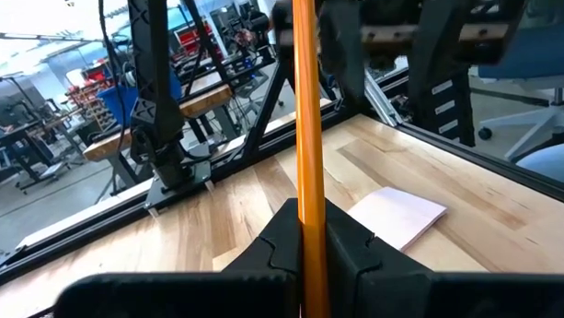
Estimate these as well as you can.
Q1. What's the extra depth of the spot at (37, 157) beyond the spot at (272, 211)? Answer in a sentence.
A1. Relative to the camera, the spot at (37, 157) is deeper than the spot at (272, 211) by 166.1 inches.

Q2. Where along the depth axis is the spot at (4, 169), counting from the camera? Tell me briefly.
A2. The spot at (4, 169) is at a depth of 176.0 inches.

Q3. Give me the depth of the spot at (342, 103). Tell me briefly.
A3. The spot at (342, 103) is at a depth of 22.8 inches.

